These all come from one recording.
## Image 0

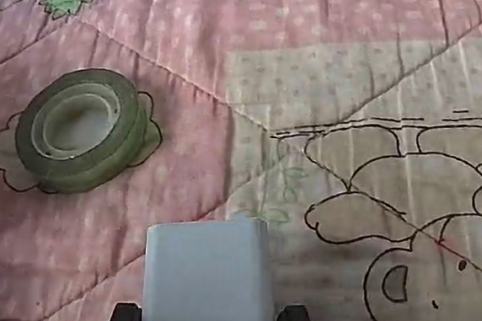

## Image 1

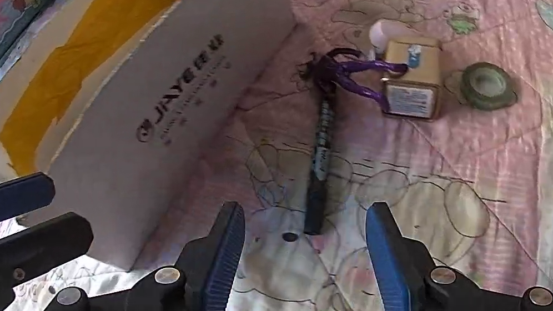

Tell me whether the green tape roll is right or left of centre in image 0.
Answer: Left.
